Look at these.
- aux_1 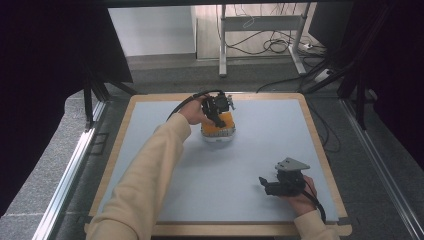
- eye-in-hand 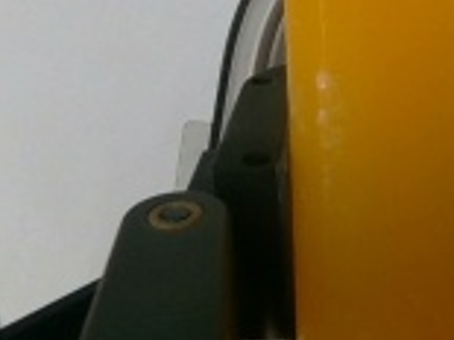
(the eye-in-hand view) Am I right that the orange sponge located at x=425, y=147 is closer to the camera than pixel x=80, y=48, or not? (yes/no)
Yes
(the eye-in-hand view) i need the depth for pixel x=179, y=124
21.9 cm
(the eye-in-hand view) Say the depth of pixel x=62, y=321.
7.9 cm
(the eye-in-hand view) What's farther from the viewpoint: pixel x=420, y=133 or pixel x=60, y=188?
Pixel x=60, y=188
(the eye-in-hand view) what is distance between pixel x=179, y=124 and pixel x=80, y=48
4.6 cm
